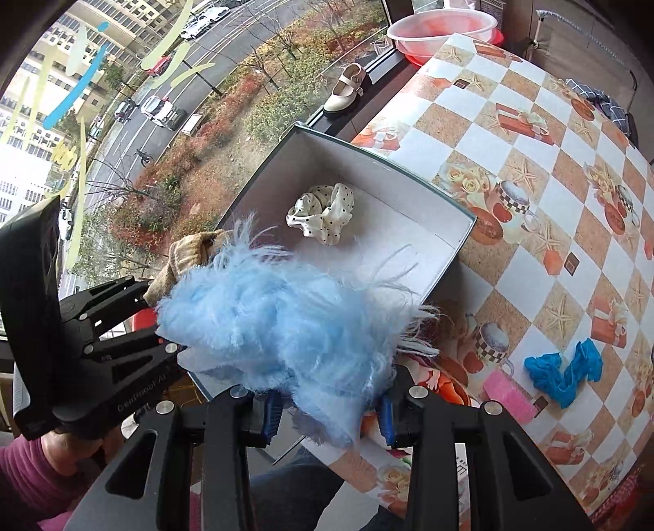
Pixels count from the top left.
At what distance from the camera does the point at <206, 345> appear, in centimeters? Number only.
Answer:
8
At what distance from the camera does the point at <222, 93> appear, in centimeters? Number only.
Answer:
202
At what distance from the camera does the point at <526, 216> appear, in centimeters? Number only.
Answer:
23
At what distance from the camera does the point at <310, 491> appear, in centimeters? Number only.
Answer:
32
